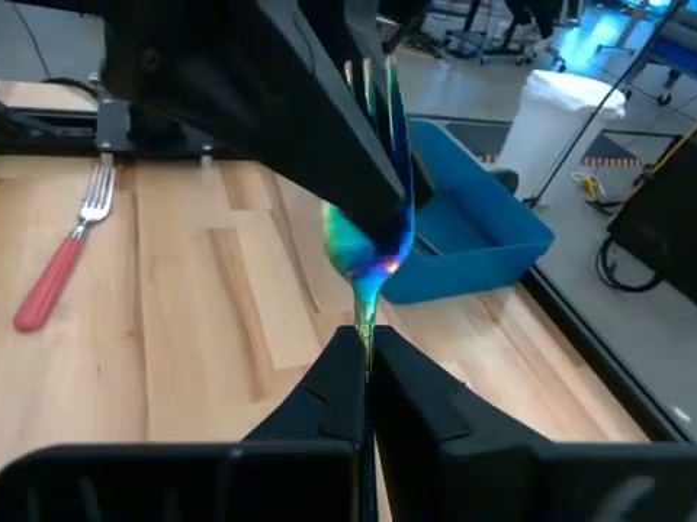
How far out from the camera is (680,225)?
6.901ft

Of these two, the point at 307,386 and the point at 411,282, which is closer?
the point at 307,386

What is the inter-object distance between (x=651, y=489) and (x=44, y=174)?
0.556 m

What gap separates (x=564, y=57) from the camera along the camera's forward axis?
4.350 meters

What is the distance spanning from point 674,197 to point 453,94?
1811 mm

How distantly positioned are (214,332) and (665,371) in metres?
1.930

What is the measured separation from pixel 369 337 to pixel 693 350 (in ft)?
7.545

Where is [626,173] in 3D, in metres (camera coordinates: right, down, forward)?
(1.825, -0.578, 3.173)

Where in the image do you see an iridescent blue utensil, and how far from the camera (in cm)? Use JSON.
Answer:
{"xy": [363, 248], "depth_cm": 11.8}

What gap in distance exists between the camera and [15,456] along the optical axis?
0.885 feet

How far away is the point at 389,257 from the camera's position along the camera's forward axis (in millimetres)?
118

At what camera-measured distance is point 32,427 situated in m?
0.284

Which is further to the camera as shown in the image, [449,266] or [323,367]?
[449,266]

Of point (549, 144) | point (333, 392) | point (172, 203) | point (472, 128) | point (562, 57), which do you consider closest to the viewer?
point (333, 392)

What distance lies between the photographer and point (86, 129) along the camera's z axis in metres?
0.507

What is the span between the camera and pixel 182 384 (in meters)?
0.333

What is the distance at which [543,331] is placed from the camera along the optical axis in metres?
0.476

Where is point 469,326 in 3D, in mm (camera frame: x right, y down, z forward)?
(115, 63, 454)
